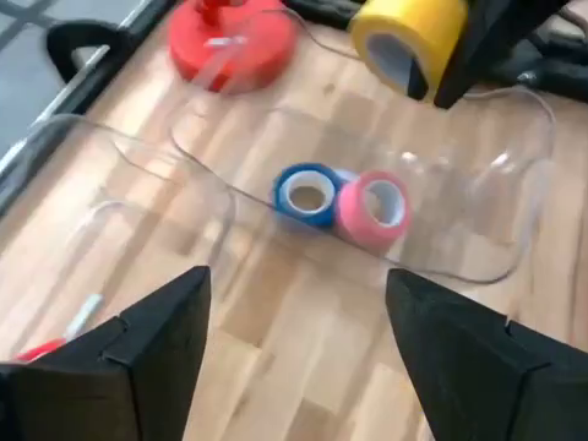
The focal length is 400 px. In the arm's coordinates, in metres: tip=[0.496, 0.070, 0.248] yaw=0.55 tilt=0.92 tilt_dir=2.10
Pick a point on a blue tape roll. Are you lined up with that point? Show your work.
Blue tape roll: pixel (312, 175)
Going straight down, the gripper lands at: (274, 410)
Offset right in the picture ≈ 0.036 m
Offset up in the picture ≈ 0.189 m
Picture right, in the arm's axes = (cos(yaw), sin(yaw)) = (cos(0.55), sin(0.55)) = (0.853, 0.523)
Picture up, in the arm's axes = (-sin(yaw), cos(yaw)) = (-0.523, 0.853)
Move = offset right × picture right + offset up × picture up = 0.036 × (0.853, 0.523) + 0.189 × (-0.523, 0.853) = (-0.068, 0.180) m
Target = tip + move = (0.496, 0.070) + (-0.068, 0.180) = (0.428, 0.250) m
Length of the move = √((-0.068)² + 0.180²) = 0.192 m
Lined up (within 0.02 m)? 0.192 ≥ 0.02, so no
